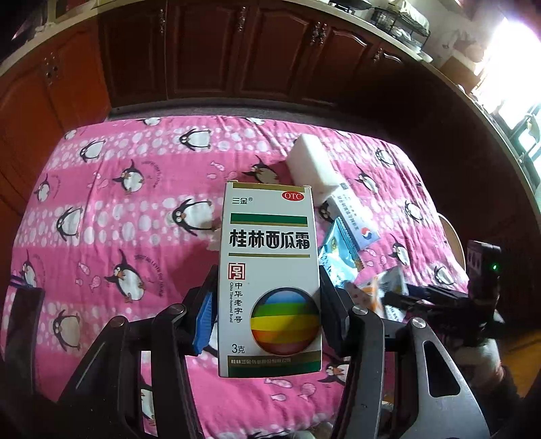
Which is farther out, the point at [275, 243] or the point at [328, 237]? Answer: The point at [328, 237]
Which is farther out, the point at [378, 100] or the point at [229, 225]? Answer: The point at [378, 100]
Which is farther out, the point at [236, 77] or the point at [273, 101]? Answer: The point at [273, 101]
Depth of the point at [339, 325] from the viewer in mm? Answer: 72 mm
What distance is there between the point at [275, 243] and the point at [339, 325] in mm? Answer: 50 mm
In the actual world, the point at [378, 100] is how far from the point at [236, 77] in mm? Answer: 1045 mm
